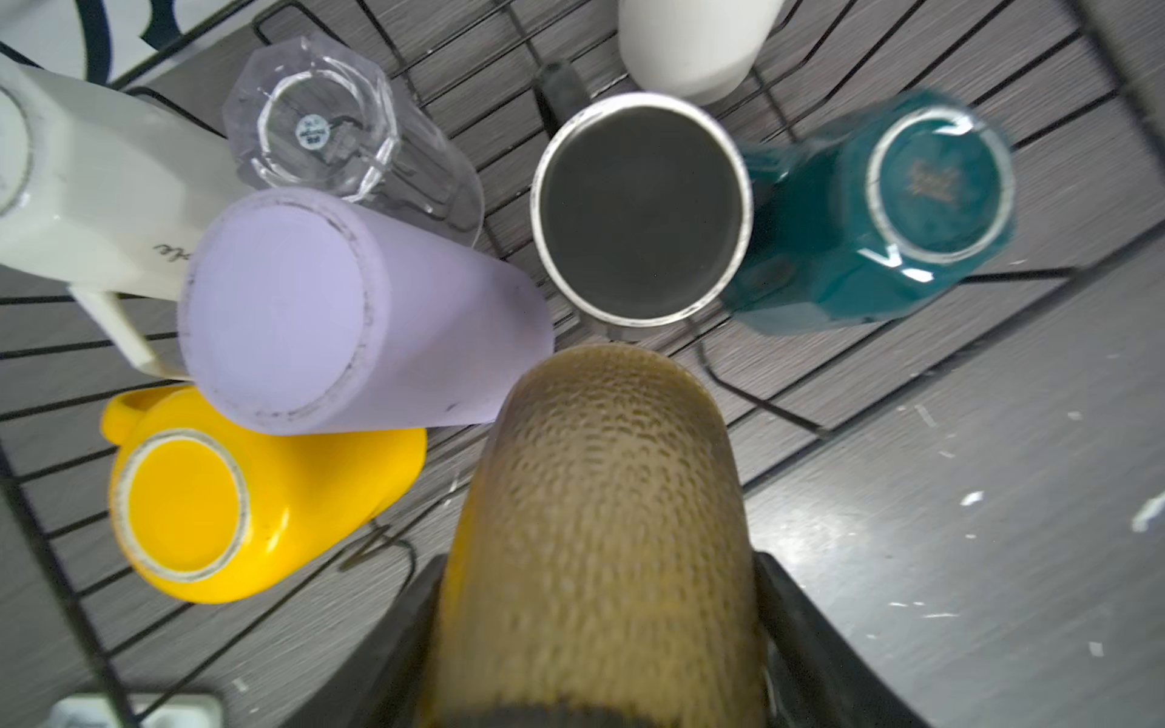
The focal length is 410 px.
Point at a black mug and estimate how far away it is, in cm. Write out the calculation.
Position in the image: (641, 193)
Opposite edges: (530, 199), (751, 207)
Size in the image = √((751 − 530)² + (207 − 199)²) = 221 px
Physical size ≈ 8.0 cm
Distance = focal length × physical size ÷ size in the image = 410 × 8.0 ÷ 221 = 14.8 cm
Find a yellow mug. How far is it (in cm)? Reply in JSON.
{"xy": [232, 504], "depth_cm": 14.5}
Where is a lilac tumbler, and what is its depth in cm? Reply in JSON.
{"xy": [349, 324], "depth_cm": 10.3}
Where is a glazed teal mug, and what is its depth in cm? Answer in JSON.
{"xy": [883, 203], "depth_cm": 13.0}
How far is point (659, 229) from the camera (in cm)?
14.7
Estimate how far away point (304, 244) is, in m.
0.10
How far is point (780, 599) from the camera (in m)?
0.07
